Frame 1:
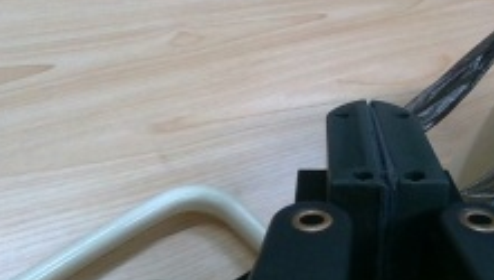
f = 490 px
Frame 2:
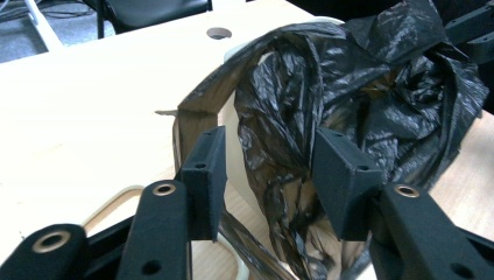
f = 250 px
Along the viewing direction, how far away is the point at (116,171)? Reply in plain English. That's 10.9 inches.
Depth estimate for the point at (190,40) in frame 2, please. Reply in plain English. The camera is 18.3 inches from the point at (190,40) in frame 2.
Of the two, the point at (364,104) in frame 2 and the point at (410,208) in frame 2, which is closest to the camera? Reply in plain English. Pretty sure it's the point at (410,208) in frame 2.
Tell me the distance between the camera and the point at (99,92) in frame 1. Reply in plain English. 10.3 inches or so.
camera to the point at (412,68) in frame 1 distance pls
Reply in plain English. Estimated at 12.6 inches.
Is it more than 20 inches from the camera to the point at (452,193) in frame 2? nope
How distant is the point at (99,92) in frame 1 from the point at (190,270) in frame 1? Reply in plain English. Looks like 4.1 inches.
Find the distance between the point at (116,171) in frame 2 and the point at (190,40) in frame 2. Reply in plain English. Roughly 11.5 inches.
